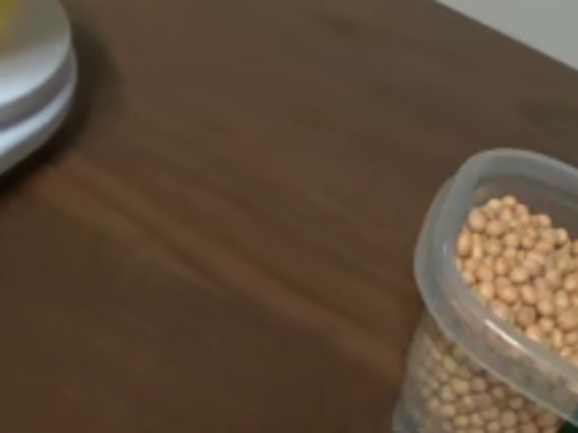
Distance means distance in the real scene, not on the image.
The distance separating the point at (557, 286) and the point at (329, 20) is roughly 0.277 meters.
Of the point at (329, 20) and the point at (404, 160), the lower depth value goes to the point at (404, 160).
The depth at the point at (366, 262) is 0.369 meters.
